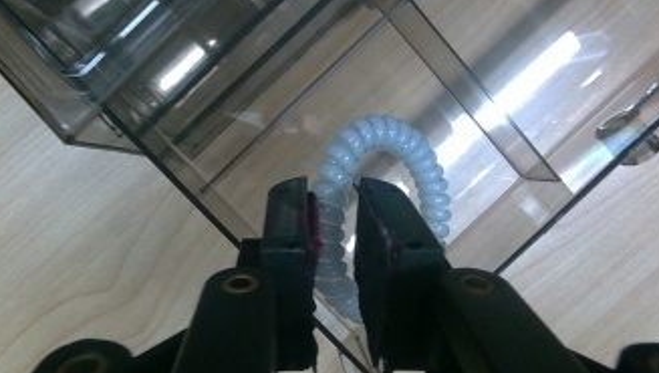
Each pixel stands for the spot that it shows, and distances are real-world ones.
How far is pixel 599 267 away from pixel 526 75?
0.310ft

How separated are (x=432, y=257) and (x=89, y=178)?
0.172 meters

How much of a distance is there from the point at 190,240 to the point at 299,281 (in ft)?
0.430

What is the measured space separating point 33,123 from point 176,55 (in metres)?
0.073

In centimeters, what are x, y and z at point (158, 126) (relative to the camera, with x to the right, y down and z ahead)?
(-7.7, -2.7, 19.3)

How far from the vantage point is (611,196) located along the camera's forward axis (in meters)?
0.211

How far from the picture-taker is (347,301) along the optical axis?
0.377 feet

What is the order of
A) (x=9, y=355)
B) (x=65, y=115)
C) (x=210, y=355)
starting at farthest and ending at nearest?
(x=9, y=355), (x=65, y=115), (x=210, y=355)

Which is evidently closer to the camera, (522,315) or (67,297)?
(522,315)

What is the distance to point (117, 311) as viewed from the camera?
194 mm

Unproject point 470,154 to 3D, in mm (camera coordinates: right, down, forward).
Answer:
(63, -14, 205)

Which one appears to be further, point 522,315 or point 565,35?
point 565,35

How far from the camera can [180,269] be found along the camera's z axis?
196 millimetres

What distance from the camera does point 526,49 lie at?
8.10 inches

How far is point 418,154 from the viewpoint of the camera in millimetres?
144

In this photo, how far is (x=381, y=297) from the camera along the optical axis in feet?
0.268

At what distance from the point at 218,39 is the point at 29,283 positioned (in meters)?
0.143

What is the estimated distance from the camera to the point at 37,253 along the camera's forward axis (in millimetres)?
190

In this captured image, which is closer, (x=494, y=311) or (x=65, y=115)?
(x=494, y=311)

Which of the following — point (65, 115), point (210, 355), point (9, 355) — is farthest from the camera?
point (9, 355)

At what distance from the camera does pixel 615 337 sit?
0.213 meters

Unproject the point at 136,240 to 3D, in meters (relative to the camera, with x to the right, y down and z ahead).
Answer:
(-0.089, 0.025, 0.194)

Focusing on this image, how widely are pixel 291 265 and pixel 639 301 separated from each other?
20.6cm
